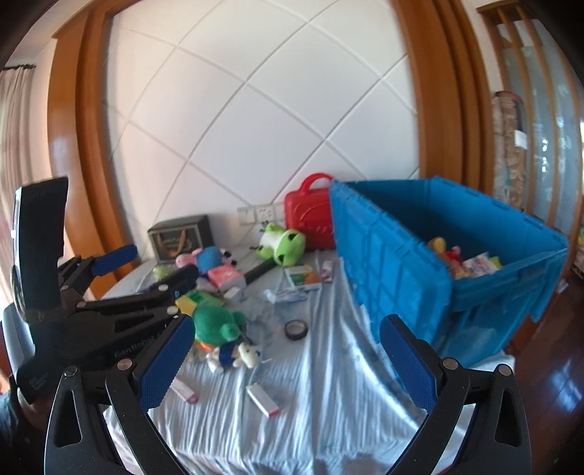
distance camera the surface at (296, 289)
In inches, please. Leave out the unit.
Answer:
26.1
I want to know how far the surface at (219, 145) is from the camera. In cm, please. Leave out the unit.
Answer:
85.3
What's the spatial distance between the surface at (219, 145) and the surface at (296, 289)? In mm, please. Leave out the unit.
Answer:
665
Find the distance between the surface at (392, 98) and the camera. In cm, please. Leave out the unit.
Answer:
76.6
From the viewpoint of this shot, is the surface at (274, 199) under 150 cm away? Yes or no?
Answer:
Yes
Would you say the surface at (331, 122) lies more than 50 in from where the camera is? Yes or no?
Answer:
No
